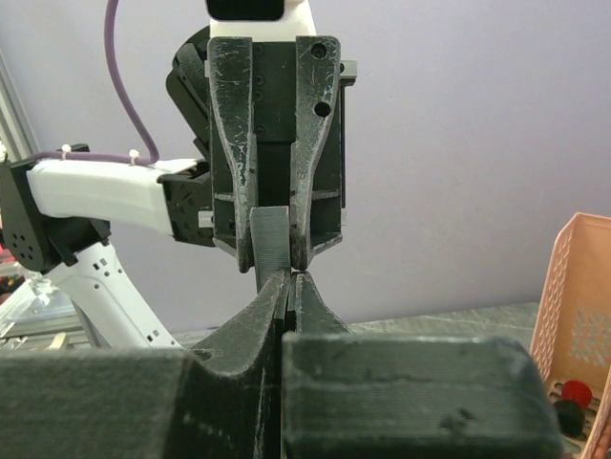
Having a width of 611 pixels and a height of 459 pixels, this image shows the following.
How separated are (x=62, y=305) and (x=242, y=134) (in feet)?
3.276

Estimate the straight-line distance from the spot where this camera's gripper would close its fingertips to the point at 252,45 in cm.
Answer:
12.3

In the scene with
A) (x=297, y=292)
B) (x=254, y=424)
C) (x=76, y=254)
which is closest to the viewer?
(x=254, y=424)

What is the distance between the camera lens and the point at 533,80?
667mm

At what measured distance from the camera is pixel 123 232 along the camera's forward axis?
0.745 meters

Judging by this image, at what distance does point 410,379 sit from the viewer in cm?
3.2

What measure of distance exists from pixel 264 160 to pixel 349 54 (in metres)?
0.497

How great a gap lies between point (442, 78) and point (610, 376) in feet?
1.538

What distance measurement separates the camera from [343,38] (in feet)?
2.065

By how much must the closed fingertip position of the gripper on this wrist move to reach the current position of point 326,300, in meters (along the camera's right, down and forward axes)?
(0.044, 0.122, 0.666)

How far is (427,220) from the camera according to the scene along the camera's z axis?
2.486 feet

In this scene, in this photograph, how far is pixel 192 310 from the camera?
0.819 m

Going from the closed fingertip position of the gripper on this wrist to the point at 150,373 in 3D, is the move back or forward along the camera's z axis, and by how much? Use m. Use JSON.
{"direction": "back", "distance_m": 0.117}

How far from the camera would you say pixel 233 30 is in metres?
0.223

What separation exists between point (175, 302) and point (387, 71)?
0.570m

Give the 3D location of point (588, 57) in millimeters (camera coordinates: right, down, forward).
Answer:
(457, -277, 656)

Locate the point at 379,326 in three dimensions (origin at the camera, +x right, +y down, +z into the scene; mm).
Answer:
(143, 187, 797)

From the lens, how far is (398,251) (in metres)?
0.779

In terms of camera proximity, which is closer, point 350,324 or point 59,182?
point 59,182

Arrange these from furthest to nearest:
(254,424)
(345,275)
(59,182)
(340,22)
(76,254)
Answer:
(345,275) → (340,22) → (76,254) → (59,182) → (254,424)

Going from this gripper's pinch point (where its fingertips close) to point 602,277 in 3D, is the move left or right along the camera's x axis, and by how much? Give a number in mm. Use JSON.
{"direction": "right", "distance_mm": 382}

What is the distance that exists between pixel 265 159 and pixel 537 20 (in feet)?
2.081

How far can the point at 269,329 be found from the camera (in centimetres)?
8.9

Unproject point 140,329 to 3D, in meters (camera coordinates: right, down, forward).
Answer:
(-0.194, 0.117, 0.489)

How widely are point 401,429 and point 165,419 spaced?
0.018 metres

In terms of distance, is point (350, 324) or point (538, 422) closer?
point (538, 422)
